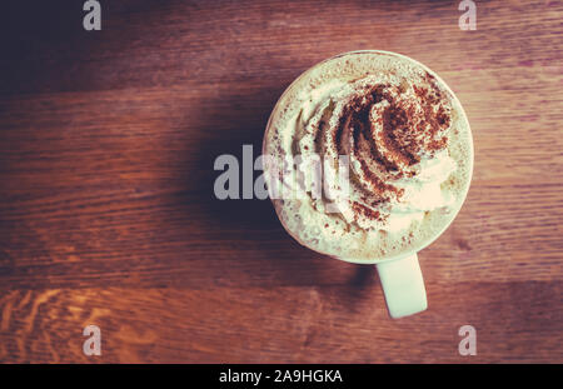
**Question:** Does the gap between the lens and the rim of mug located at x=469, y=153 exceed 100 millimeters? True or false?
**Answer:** True.

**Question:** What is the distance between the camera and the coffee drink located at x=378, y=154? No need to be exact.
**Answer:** 23 centimeters.

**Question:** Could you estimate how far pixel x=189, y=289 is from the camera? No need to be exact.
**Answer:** 29 centimeters.

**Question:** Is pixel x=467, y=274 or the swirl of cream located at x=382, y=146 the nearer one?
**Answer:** The swirl of cream located at x=382, y=146.

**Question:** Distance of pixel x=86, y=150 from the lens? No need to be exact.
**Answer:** 30 centimeters.

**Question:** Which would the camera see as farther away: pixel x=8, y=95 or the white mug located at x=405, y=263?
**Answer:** Pixel x=8, y=95.

